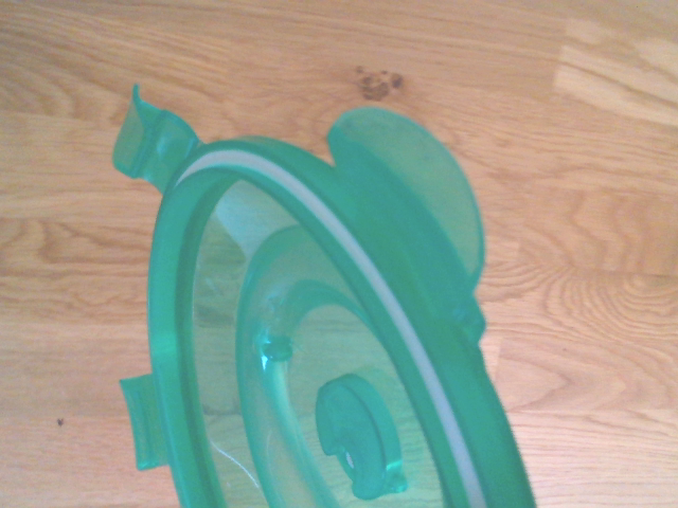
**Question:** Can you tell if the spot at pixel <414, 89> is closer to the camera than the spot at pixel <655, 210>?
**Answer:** yes

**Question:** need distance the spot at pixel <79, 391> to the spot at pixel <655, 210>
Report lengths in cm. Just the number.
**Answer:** 38.6

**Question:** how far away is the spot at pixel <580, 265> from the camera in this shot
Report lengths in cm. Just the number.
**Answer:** 44.0

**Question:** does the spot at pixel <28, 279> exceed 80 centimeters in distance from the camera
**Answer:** no

